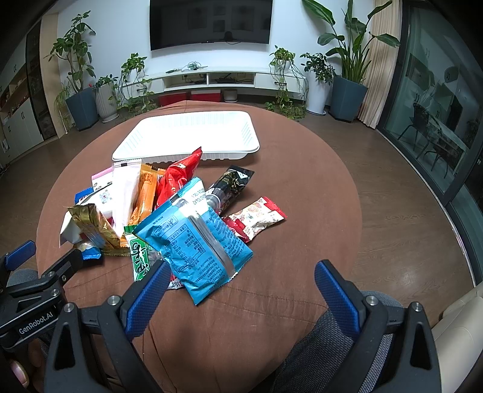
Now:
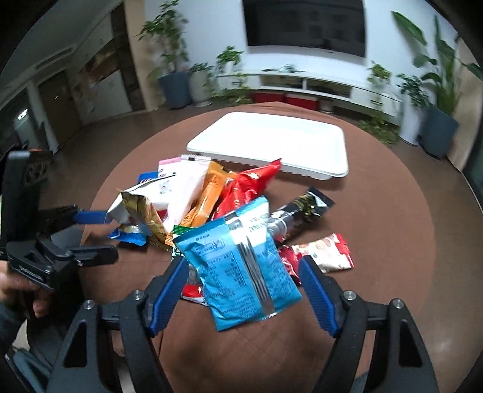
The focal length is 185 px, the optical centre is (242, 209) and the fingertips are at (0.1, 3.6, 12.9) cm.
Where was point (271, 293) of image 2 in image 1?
[227, 251]
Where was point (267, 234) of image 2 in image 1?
[207, 205]
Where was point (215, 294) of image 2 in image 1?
[183, 267]
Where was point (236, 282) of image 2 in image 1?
[196, 250]
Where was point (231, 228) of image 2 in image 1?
[179, 206]
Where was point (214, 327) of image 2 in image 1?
[192, 304]
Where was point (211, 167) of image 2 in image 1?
[142, 168]
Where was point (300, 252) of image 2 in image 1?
[238, 218]
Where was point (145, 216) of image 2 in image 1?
[98, 224]
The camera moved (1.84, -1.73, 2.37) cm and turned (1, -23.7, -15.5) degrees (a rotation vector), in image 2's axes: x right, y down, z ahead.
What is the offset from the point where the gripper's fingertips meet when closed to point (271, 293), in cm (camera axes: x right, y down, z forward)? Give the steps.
In image 1: (227, 251)
Lens distortion: too large to triangulate
Estimated depth ≈ 12.2 cm
Right of the camera ≈ 2.1 cm
Down from the camera ≈ 6.0 cm
Offset = (right, down, depth) - fingertips = (2.1, 6.0, 12.2) - (0.1, 3.6, 12.9) = (2.0, 2.4, -0.7) cm
Between the fingers? no
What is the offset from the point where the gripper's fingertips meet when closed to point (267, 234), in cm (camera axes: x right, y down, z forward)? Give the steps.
In image 1: (207, 205)
Lens distortion: small
Without the rotation = (207, 205) rotated by (-1, 23.7, 15.5) degrees = (286, 209)
Shift in y = 209 - 234 = -25 px
Pixels from centre = 209 - 209 = 0 px
Depth = (focal length × move down - pixels from centre × move ahead) / shift = (185 × (-1.73) - 0 × 2.37) / (-25) = (-320.05 - 0) / (-25) = -320.05 / (-25) = 12.8 cm
Right of the camera = (x - centre x) × depth / focal length = (267 - 242) × 12.8 / 185 = 1.7 cm
Down from the camera = (y - centre y) × depth / focal length = (234 - 209) × 12.8 / 185 = 1.7 cm
Offset = (right, down, depth) - fingertips = (1.7, 1.7, 12.8) - (0.1, 3.6, 12.9) = (1.6, -1.9, -0.1) cm
Between the fingers? no
